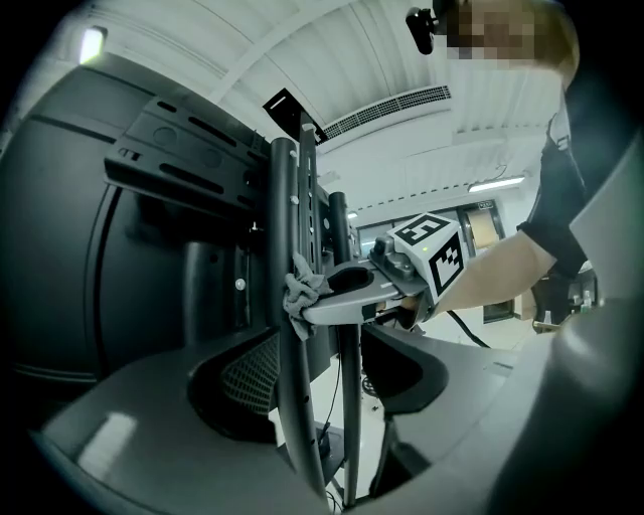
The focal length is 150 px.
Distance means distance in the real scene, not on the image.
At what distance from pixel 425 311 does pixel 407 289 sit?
0.04 meters

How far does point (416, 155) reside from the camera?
1.48 meters

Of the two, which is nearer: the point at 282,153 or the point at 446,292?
the point at 446,292

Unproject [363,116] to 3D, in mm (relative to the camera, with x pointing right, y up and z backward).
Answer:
(391, 1251, -1069)

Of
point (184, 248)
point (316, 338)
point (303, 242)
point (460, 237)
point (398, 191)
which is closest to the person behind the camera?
point (460, 237)

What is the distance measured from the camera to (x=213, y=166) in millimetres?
160

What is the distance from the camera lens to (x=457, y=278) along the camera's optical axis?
136 millimetres

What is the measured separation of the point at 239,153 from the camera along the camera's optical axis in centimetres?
19.7

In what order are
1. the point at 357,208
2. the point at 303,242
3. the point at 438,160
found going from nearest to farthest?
1. the point at 303,242
2. the point at 438,160
3. the point at 357,208

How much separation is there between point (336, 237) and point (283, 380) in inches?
12.56

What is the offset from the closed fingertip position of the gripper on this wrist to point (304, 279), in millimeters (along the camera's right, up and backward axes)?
(-25, 27, -46)

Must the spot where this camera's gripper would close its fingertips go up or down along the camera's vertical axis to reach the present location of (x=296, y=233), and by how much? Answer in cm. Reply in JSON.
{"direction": "up", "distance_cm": 8.1}

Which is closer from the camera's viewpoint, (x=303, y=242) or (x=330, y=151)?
(x=303, y=242)

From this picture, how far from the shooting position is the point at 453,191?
2551mm

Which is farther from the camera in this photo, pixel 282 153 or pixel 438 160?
pixel 438 160

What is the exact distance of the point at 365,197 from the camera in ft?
10.16

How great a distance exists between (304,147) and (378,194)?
307.0 cm

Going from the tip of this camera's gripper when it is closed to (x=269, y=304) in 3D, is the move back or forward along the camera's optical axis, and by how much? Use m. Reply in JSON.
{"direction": "forward", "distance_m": 0.039}

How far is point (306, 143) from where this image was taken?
371 mm

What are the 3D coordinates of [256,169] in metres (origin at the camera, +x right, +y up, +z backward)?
(-0.107, 0.141, -0.223)

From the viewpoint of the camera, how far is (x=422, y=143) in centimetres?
125.5

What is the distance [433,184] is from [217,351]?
12.048 ft

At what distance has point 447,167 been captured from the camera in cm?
196.1

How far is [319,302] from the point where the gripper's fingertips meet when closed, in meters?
0.04

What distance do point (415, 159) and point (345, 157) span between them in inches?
37.50

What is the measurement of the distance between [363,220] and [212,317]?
13.113ft

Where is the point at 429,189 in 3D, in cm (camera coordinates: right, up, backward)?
(231.2, 137.8, -269.8)
